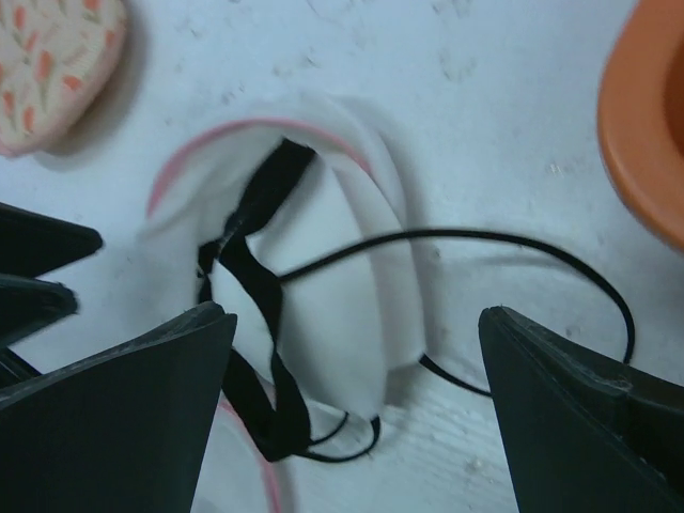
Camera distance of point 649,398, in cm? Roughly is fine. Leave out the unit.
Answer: 7
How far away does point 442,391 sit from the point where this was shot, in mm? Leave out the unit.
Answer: 239
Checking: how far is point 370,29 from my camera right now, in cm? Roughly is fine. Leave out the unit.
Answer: 30
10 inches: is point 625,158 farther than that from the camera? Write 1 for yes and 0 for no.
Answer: 0
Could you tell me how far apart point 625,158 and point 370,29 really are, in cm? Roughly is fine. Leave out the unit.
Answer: 23
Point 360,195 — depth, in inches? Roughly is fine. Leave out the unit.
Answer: 9
